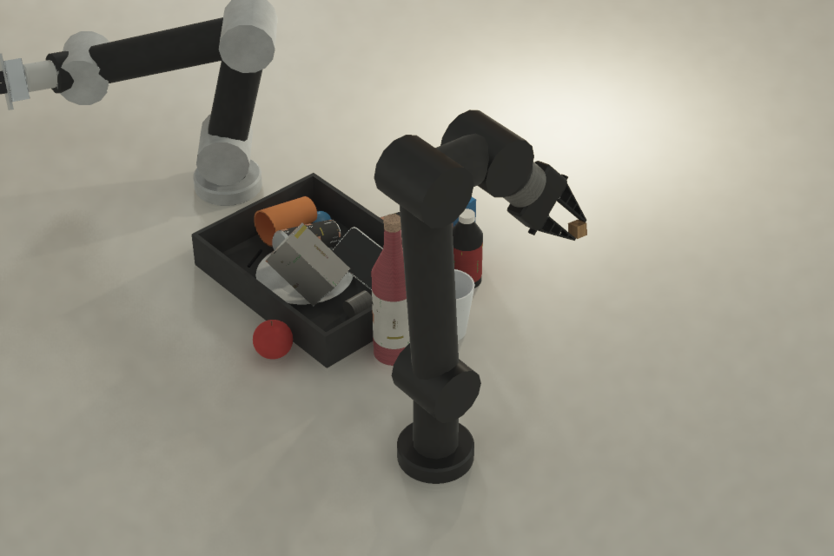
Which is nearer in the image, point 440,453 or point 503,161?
point 503,161

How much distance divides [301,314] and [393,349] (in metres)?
0.177

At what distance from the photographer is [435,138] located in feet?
11.237

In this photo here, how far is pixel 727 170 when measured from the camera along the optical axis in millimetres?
3332

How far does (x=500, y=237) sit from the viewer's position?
10.358ft

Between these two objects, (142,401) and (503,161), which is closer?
(503,161)

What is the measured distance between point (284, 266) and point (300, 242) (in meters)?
0.057

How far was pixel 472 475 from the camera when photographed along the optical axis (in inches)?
104.65

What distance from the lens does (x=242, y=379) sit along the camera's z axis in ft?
9.321

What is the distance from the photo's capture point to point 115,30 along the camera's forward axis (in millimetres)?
3776

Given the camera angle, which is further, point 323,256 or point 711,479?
point 323,256

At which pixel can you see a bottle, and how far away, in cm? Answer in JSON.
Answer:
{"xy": [468, 246], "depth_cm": 296.5}

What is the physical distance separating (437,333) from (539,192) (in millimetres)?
273

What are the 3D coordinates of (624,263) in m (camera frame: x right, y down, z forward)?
(0.401, -0.028, 3.093)

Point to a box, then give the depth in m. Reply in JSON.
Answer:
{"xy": [307, 264], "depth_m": 2.904}

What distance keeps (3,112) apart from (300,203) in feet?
2.700

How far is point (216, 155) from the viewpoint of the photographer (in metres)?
3.171

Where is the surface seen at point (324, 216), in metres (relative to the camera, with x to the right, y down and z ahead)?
(-0.182, -0.120, 3.140)

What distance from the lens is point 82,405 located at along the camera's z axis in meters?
2.790
